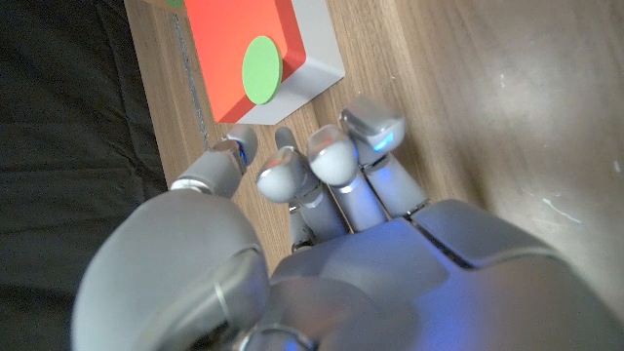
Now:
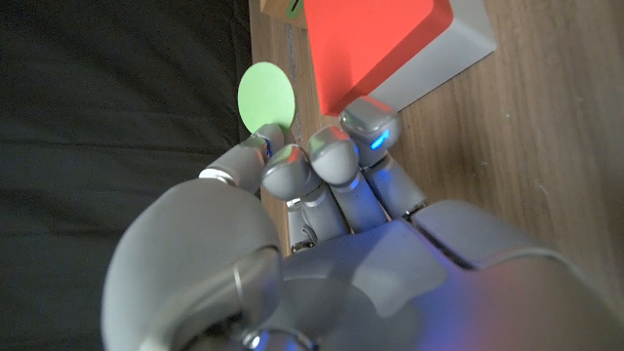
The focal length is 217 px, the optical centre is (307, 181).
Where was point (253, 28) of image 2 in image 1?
[132, 18]
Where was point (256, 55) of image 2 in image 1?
[141, 47]
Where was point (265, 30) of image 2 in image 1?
[148, 20]
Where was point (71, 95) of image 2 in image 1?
out of view
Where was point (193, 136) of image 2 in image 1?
[65, 150]
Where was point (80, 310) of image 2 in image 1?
out of view
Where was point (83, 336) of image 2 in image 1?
out of view
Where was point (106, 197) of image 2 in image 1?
out of view
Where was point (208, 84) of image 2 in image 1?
[77, 83]
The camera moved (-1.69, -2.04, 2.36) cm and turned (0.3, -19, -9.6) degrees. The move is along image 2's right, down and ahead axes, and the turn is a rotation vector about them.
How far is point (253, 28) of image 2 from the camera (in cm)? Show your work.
Match in image 1: (132, 18)
Lens distortion: small, but non-square pixels can throw off triangulation
Depth ≈ 66.0 cm
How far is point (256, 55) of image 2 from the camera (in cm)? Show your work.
Match in image 1: (141, 47)
Lens distortion: small, but non-square pixels can throw off triangulation
Depth ≈ 64.3 cm
